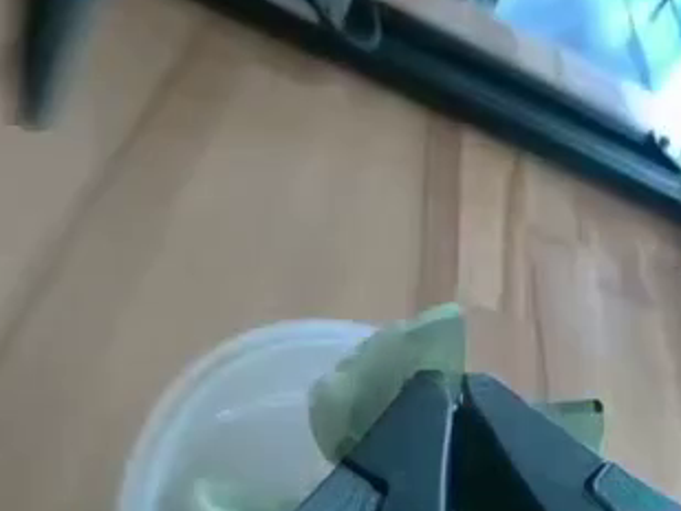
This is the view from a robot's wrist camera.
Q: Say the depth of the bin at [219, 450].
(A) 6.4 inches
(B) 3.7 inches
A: (A)
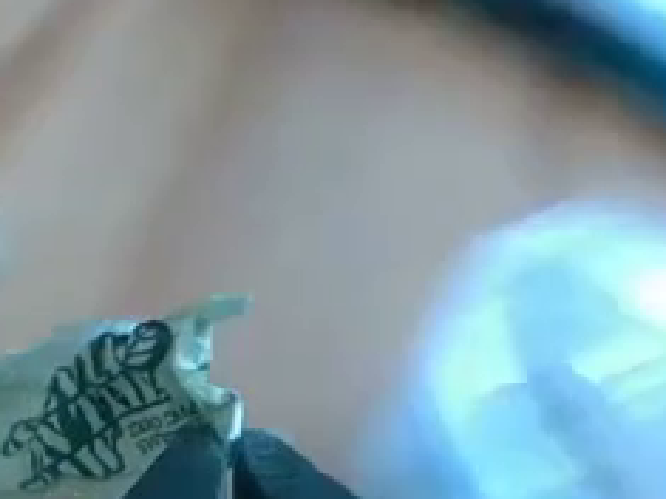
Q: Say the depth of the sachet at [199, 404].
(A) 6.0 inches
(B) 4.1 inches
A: (A)
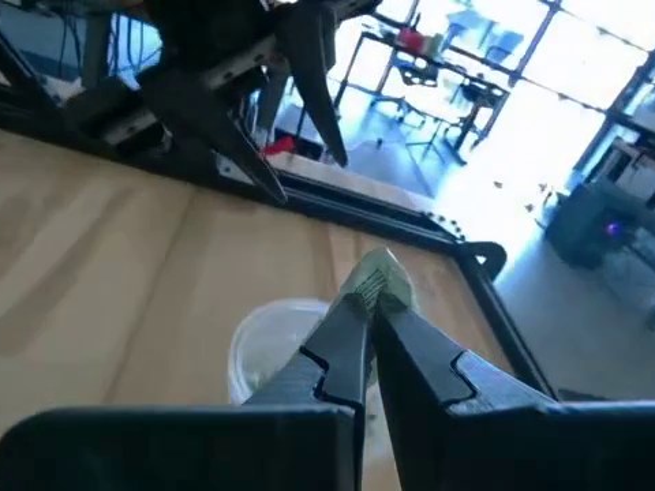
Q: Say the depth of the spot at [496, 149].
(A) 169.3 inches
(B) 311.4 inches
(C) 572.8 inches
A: (A)
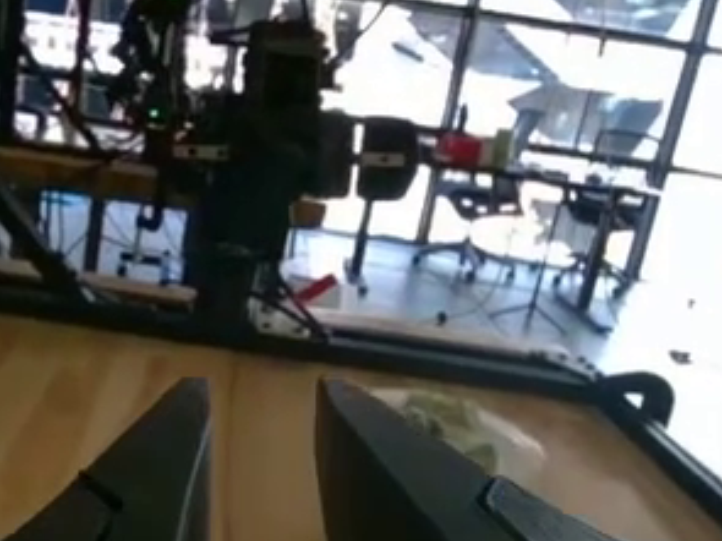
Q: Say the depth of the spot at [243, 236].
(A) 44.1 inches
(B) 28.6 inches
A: (B)
